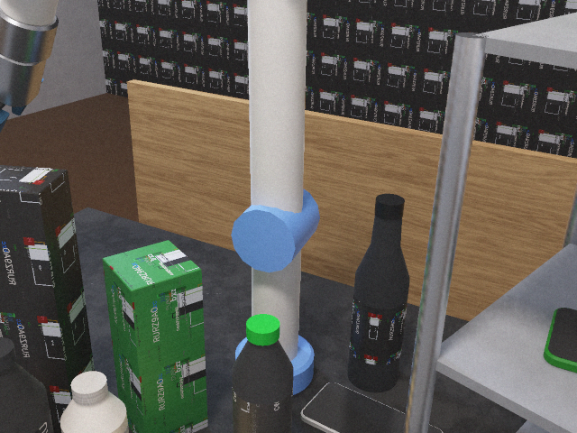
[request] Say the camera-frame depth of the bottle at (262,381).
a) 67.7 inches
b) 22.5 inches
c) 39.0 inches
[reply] b) 22.5 inches
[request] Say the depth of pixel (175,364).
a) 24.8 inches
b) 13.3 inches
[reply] a) 24.8 inches
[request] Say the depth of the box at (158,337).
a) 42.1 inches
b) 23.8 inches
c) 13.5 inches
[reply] b) 23.8 inches
